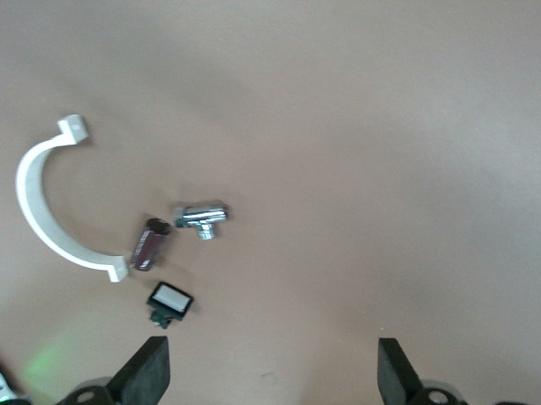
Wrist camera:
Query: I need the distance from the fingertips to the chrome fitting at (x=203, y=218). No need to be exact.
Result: The fingertips are 26 cm from the chrome fitting at (x=203, y=218).
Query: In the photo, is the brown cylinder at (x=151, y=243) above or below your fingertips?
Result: The brown cylinder at (x=151, y=243) appears above the fingertips in the photo.
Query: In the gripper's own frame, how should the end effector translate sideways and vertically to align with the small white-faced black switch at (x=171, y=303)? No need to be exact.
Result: The sideways and vertical offset from the gripper's axis to the small white-faced black switch at (x=171, y=303) is 15 cm left and 6 cm down.
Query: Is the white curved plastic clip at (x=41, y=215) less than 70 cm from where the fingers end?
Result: Yes.
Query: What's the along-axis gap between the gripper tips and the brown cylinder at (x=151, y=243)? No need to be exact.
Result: That'd be 24 cm.
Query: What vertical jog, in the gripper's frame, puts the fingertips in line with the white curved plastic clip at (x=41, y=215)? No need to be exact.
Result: The gripper's vertical error to the white curved plastic clip at (x=41, y=215), expressed in its own frame, is 5 cm up.
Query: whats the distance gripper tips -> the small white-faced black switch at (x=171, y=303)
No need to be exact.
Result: Looks like 31 cm.
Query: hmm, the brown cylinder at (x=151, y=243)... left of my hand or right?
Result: Left, no doubt.
